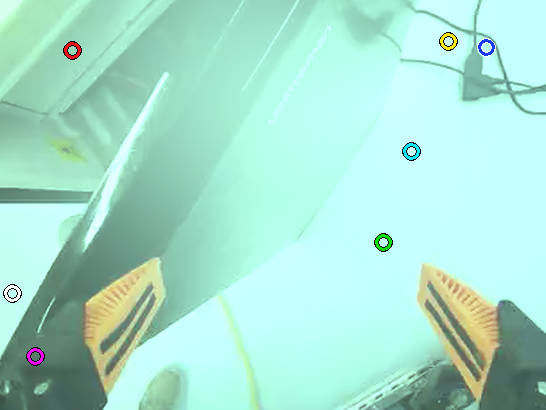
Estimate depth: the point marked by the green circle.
about 886 millimetres

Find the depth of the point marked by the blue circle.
about 827 millimetres

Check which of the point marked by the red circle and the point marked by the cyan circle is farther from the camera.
the point marked by the cyan circle

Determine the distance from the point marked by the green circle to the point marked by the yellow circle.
about 579 millimetres

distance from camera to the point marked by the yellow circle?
about 849 millimetres

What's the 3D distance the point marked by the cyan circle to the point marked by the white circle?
about 1400 millimetres

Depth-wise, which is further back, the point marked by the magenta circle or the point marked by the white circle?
the point marked by the white circle

